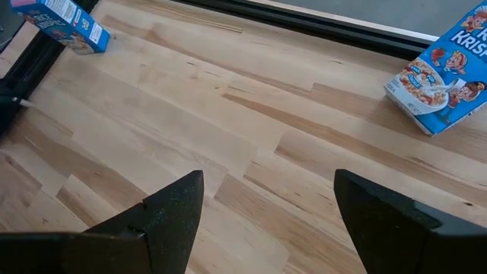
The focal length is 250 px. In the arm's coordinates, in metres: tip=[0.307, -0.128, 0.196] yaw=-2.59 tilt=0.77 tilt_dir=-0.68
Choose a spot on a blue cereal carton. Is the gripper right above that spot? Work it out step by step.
Blue cereal carton: pixel (437, 88)
Where the gripper would land: (311, 211)
Gap right in the image ~ 0.139 m
Gap up in the image ~ 0.114 m
Image right, in the arm's axes = (cos(yaw), sin(yaw)) = (cos(-2.59), sin(-2.59)) = (-0.852, -0.524)
Image up, in the arm's axes = (-sin(yaw), cos(yaw)) = (0.524, -0.852)
Move = gap right * image right + gap up * image up = 0.139 * (-0.852, -0.524) + 0.114 * (0.524, -0.852) = (-0.059, -0.170) m
New position = tip + move = (0.307, -0.128) + (-0.059, -0.170) = (0.248, -0.298) m
Length of the move = sqrt((-0.059)**2 + (-0.170)**2) = 0.180 m
Lined up (within 0.02 m)? 0.180 >= 0.02, so no
